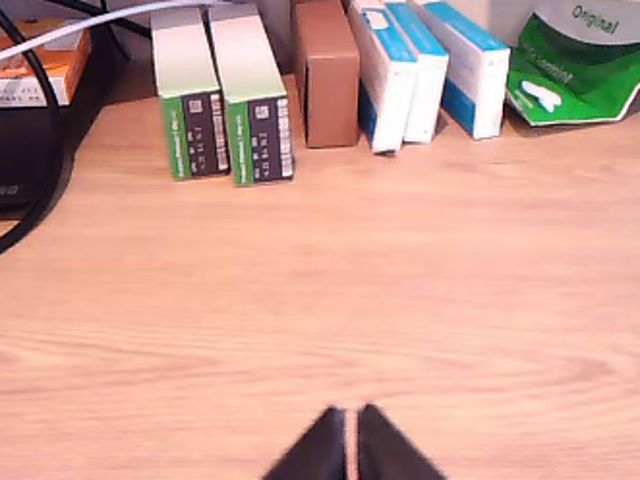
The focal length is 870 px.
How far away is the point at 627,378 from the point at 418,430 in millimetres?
83

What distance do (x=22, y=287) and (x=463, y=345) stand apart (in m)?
0.196

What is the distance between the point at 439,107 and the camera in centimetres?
53.7

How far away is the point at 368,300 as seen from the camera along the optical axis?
373 millimetres

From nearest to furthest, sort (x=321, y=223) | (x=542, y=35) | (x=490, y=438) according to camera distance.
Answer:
(x=490, y=438), (x=321, y=223), (x=542, y=35)

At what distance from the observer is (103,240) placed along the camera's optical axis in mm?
423

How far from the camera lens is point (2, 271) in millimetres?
403

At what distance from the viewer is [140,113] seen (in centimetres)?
55.2

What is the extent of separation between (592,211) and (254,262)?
0.550 ft

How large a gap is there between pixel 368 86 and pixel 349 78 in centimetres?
2.4

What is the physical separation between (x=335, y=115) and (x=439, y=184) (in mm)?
75

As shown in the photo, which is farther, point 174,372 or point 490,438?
point 174,372

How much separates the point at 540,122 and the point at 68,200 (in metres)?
0.264

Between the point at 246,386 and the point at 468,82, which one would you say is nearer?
the point at 246,386

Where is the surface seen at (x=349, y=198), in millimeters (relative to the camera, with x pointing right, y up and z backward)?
(15, 22, -450)

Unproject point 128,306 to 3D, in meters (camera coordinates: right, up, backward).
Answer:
(-0.082, -0.029, -0.377)

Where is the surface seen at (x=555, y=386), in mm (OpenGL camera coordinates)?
(87, -54, -323)

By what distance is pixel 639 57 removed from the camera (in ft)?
1.680

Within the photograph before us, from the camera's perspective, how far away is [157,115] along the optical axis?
54.8cm

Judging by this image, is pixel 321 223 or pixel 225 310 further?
pixel 321 223

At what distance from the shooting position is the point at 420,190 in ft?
1.492

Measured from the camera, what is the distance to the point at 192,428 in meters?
0.313

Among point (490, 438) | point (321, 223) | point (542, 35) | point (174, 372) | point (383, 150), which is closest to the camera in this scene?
point (490, 438)
